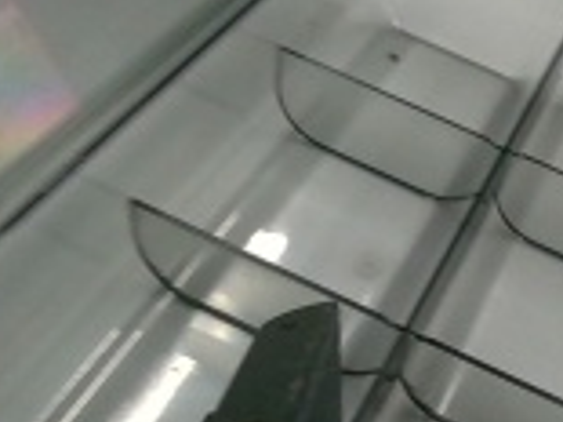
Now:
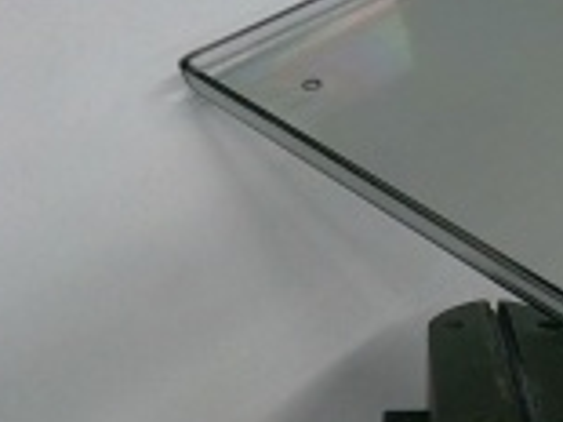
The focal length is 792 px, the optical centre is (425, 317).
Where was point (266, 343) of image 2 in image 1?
out of view
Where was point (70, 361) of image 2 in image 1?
out of view
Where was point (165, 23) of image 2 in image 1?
out of view
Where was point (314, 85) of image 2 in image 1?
out of view
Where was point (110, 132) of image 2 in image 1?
out of view
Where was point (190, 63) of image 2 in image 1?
out of view
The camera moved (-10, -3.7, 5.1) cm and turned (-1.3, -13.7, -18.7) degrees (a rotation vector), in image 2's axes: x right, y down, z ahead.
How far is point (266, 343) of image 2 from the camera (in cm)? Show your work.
Same point in image 1: out of view, so can't triangulate
Depth by eye ≈ 11.7 cm
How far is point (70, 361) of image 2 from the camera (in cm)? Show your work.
Same point in image 1: out of view, so can't triangulate
Depth by eye ≈ 11.1 cm
